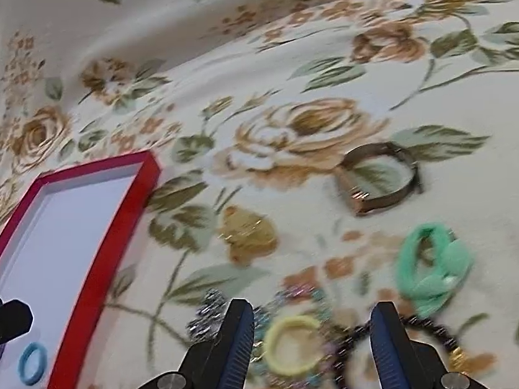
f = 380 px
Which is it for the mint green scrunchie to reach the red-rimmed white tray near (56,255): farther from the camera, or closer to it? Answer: farther
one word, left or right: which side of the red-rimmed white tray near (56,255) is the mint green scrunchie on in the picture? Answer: right
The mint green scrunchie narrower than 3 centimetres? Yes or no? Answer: no
